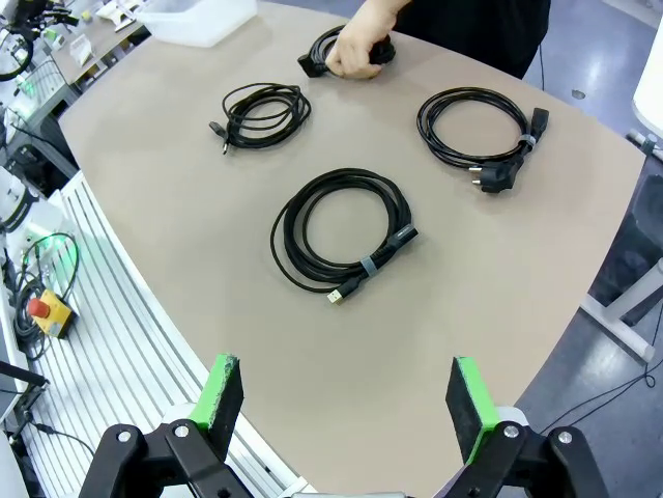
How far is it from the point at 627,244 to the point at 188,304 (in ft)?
3.76

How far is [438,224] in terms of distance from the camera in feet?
1.36

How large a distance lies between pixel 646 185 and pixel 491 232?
90.4cm

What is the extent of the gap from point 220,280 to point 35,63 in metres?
2.90

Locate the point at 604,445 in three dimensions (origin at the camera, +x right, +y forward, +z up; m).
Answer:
(0.915, 0.905, -0.634)

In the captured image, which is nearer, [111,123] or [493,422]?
[493,422]

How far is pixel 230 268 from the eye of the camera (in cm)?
45.2

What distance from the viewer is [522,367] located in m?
0.33

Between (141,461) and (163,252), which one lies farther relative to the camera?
(163,252)

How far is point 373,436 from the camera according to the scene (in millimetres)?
333

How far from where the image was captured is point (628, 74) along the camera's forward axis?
152.6 cm

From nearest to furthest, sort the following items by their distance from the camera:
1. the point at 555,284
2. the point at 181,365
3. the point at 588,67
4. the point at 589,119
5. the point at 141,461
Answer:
1. the point at 141,461
2. the point at 555,284
3. the point at 589,119
4. the point at 181,365
5. the point at 588,67

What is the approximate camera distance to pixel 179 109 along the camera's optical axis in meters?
0.64

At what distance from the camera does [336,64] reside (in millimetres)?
533

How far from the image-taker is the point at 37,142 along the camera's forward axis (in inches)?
55.80

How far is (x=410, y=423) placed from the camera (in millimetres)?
330

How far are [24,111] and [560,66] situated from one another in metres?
2.86

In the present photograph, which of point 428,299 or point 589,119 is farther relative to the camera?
point 589,119

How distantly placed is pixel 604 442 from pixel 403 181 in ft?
3.90

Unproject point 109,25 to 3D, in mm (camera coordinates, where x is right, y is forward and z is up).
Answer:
(-1294, 1588, 1339)

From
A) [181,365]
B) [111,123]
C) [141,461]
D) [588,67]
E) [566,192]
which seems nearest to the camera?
[141,461]

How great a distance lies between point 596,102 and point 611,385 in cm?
140.7

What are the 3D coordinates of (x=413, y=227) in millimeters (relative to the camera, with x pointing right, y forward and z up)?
(86, 391, 31)
